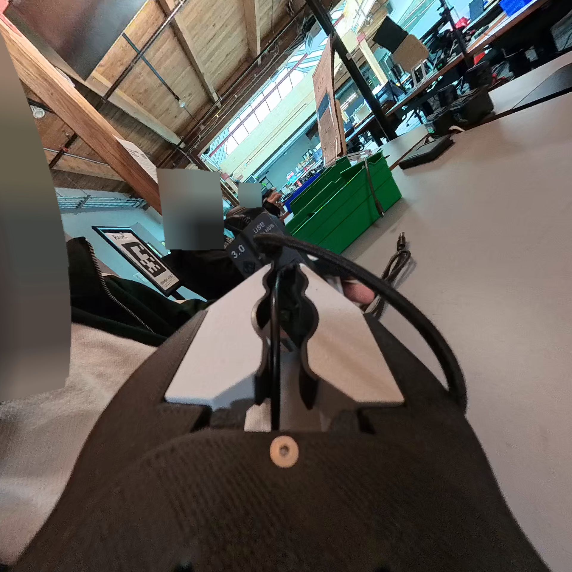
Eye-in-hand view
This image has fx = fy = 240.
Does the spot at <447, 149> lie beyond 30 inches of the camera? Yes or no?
no
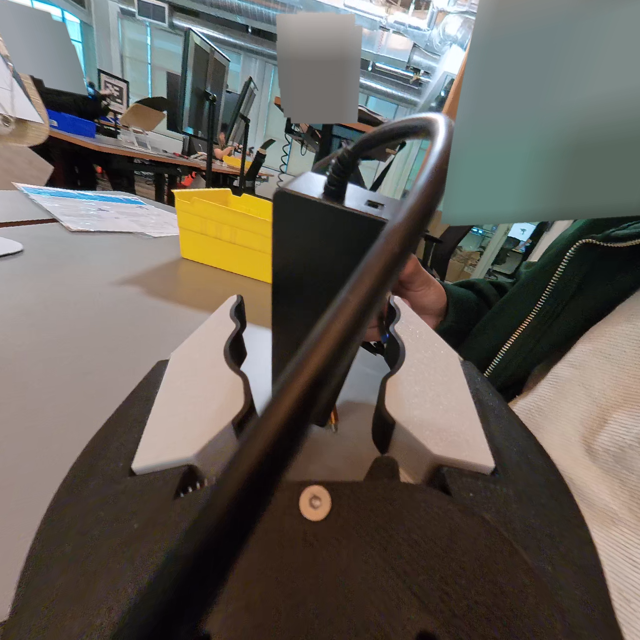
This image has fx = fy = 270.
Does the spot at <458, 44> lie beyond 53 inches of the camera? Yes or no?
yes
